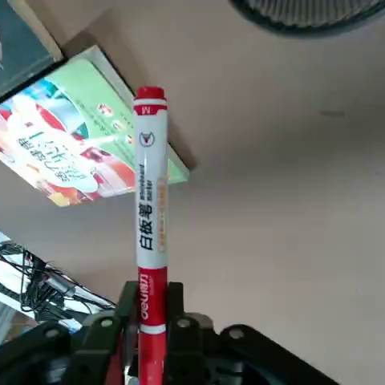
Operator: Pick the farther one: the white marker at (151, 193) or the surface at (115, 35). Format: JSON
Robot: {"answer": "surface at (115, 35)"}
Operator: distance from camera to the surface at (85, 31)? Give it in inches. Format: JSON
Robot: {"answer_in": 10.4}
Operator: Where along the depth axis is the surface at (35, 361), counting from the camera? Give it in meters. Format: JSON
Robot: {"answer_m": 0.091}
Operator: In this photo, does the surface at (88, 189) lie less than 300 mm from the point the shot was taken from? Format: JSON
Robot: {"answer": false}
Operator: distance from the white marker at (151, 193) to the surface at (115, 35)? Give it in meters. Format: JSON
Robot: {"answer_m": 0.198}
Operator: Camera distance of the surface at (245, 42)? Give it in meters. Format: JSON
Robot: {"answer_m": 0.243}
